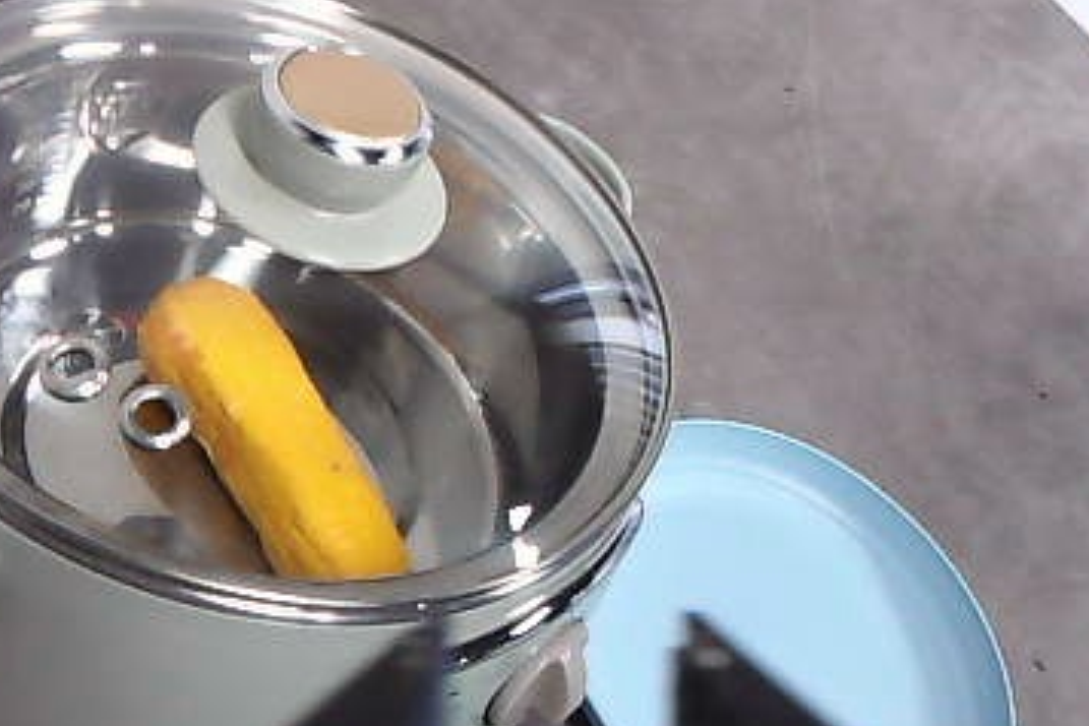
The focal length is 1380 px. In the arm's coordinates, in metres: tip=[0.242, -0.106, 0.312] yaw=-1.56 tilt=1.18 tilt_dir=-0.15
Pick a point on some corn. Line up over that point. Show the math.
Corn: pixel (273, 425)
Where the gripper would land: below the image
Gap right in the image ≈ -0.015 m
Gap up in the image ≈ 0.204 m
Image right, in the arm's axes = (cos(yaw), sin(yaw)) = (cos(-1.56), sin(-1.56)) = (0.011, -1.000)
Image up, in the arm's axes = (-sin(yaw), cos(yaw)) = (1.000, 0.011)
Move = gap right · image right + gap up · image up = -0.015 · (0.011, -1.000) + 0.204 · (1.000, 0.011) = (0.204, 0.017) m
Goal = tip + move = (0.242, -0.106) + (0.204, 0.017) = (0.446, -0.089) m
Distance to move = √(0.204² + 0.017²) = 0.205 m
Lined up already (within 0.02 m)? 0.205 ≥ 0.02, so no
